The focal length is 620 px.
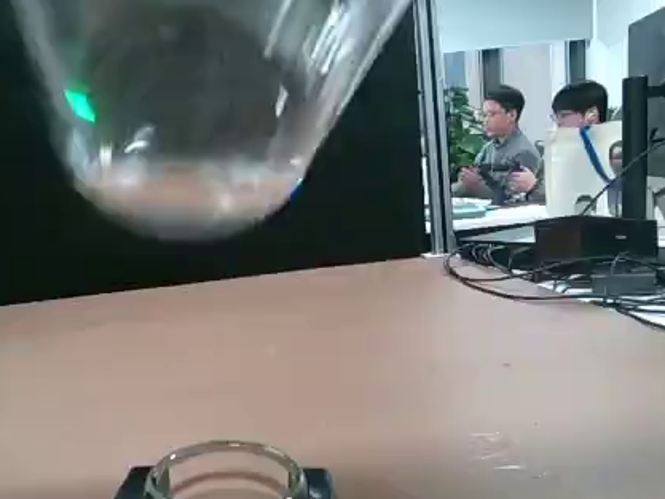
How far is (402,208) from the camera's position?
56.67 inches

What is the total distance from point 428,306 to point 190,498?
2.764ft

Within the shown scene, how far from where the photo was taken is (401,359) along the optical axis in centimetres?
70.9

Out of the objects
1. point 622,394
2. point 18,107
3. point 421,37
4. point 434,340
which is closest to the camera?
point 622,394

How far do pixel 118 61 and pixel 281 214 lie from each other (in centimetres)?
116.9

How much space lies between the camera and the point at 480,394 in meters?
0.587

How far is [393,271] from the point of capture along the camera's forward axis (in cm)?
130.7

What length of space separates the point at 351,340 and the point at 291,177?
1.879 ft

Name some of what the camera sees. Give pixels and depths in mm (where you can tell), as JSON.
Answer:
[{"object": "table", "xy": [152, 359], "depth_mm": 782}, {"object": "beaker", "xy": [179, 91]}]

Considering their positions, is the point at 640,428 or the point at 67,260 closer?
the point at 640,428

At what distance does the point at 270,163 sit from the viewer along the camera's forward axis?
23.8 cm

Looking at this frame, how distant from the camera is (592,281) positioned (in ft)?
3.253

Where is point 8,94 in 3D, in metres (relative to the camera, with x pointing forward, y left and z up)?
(1.253, 0.682, 0.328)

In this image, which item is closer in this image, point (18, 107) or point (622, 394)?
point (622, 394)

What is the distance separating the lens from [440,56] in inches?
55.05

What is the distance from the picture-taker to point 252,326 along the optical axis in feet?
3.020

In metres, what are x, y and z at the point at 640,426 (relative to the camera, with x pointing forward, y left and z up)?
(0.497, -0.238, -0.138)

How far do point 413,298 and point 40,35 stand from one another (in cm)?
85.6
